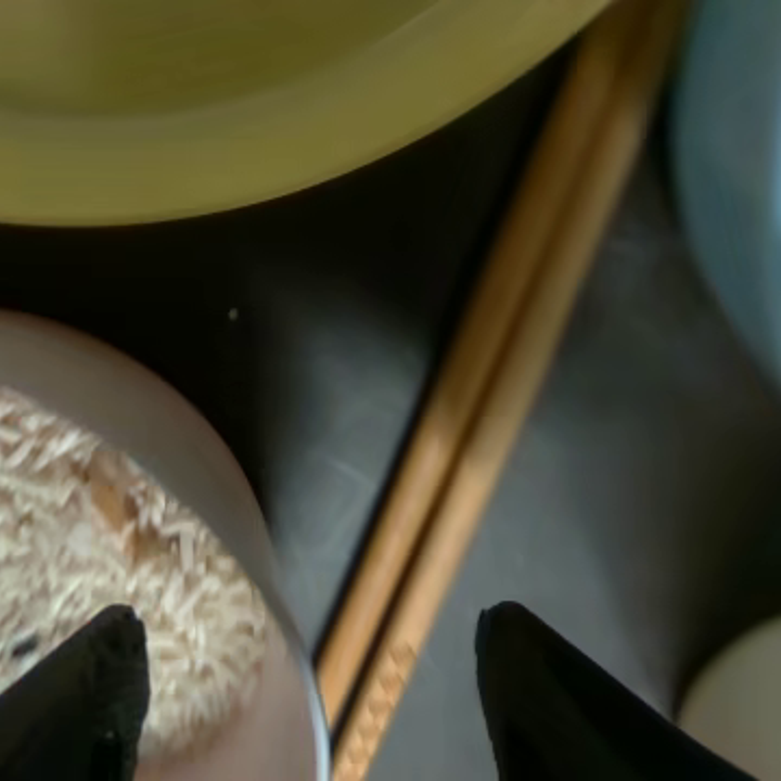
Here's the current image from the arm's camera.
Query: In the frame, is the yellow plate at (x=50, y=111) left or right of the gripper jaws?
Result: left
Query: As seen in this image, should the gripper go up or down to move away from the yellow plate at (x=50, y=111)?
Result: down
